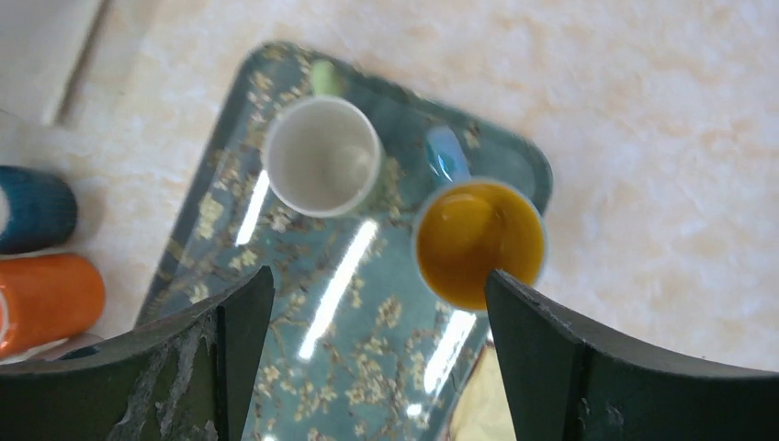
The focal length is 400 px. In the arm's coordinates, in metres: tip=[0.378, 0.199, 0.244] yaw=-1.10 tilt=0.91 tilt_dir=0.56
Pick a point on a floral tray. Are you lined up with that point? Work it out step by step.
Floral tray: pixel (371, 353)
Going straight down, the gripper lands at: (408, 254)
Offset right in the picture ≈ -0.035 m
Offset up in the picture ≈ -0.093 m
Picture right, in the arm's axes = (cos(yaw), sin(yaw)) = (cos(-1.10), sin(-1.10)) = (0.454, -0.891)
Picture up, in the arm's axes = (-sin(yaw), cos(yaw)) = (0.891, 0.454)
Move = offset right × picture right + offset up × picture up = -0.035 × (0.454, -0.891) + (-0.093) × (0.891, 0.454) = (-0.099, -0.011) m
Goal = tip + move = (0.378, 0.199) + (-0.099, -0.011) = (0.279, 0.188) m
Distance to move = √((-0.099)² + (-0.011)²) = 0.100 m
Lined up (within 0.02 m)? 0.100 ≥ 0.02, so no
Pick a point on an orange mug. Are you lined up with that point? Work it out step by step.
Orange mug: pixel (52, 289)
Going straight down, the gripper lands at: (408, 254)
Offset right in the picture ≈ -0.326 m
Offset up in the picture ≈ -0.035 m
Picture right, in the arm's axes = (cos(yaw), sin(yaw)) = (cos(-1.10), sin(-1.10)) = (0.454, -0.891)
Picture up, in the arm's axes = (-sin(yaw), cos(yaw)) = (0.891, 0.454)
Move = offset right × picture right + offset up × picture up = -0.326 × (0.454, -0.891) + (-0.035) × (0.891, 0.454) = (-0.179, 0.275) m
Goal = tip + move = (0.378, 0.199) + (-0.179, 0.275) = (0.199, 0.474) m
Distance to move = √((-0.179)² + 0.275²) = 0.328 m
Lined up (within 0.02 m)? 0.328 ≥ 0.02, so no
